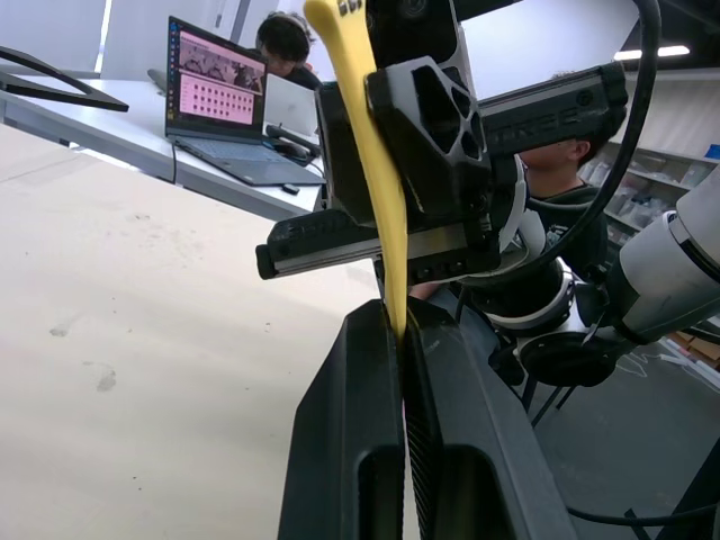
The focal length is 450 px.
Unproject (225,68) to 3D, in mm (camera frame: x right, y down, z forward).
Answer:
(-306, -461, 1004)

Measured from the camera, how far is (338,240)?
0.467 ft

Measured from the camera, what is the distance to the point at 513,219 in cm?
19.5

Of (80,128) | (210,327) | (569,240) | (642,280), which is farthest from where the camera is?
(80,128)

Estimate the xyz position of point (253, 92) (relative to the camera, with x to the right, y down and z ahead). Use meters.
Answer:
(-0.264, -0.442, 1.101)

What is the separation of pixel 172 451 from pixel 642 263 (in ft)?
0.994

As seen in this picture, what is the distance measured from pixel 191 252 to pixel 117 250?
72mm

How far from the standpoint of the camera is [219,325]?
356 millimetres

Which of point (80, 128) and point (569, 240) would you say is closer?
point (569, 240)

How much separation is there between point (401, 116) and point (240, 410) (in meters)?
0.254

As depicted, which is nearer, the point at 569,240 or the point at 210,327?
the point at 569,240

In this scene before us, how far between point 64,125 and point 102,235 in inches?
23.91

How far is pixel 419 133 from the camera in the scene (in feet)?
0.255

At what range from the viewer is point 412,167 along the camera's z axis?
0.268 feet

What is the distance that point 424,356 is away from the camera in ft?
0.230

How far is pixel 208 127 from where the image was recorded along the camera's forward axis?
3.287ft

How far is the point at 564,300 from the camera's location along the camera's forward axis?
29.7 centimetres

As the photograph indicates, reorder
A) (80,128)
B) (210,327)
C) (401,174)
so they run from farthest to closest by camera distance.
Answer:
(80,128) > (210,327) > (401,174)

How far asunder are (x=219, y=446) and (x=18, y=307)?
0.166 m

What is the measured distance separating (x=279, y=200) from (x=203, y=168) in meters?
0.162

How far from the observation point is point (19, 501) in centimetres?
18.8

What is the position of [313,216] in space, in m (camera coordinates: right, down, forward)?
(-0.015, -0.017, 0.143)

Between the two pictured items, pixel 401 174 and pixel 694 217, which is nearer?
pixel 401 174
